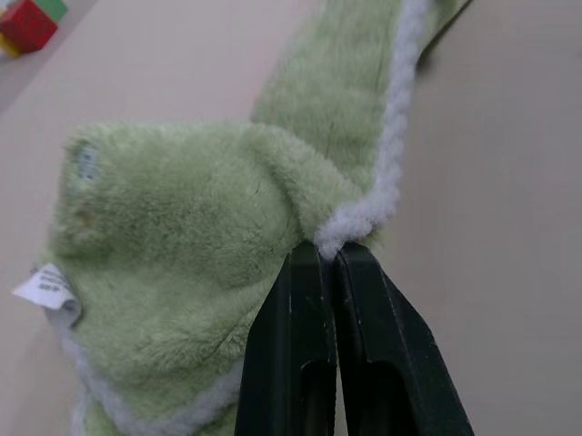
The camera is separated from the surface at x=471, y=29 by 152 mm.
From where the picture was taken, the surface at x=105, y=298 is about 117 mm away.
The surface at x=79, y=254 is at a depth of 119 mm.
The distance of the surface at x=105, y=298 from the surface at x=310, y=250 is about 76 mm.
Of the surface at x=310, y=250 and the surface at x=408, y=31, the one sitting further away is the surface at x=408, y=31.
